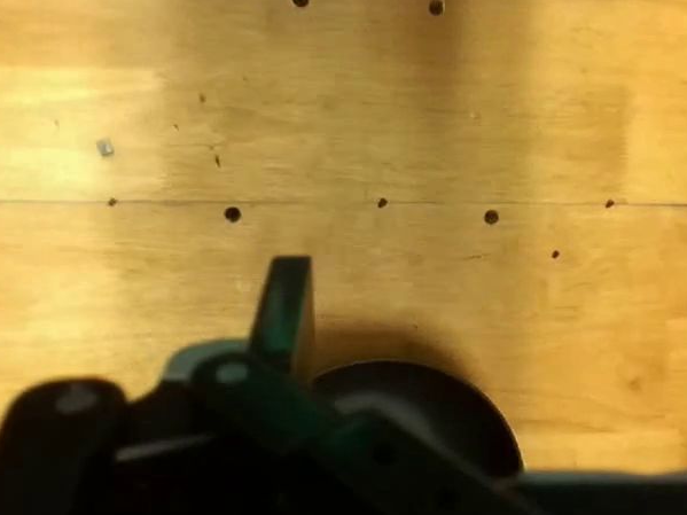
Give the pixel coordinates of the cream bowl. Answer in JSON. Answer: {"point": null}
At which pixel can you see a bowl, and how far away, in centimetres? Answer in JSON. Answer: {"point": [459, 418], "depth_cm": 50}
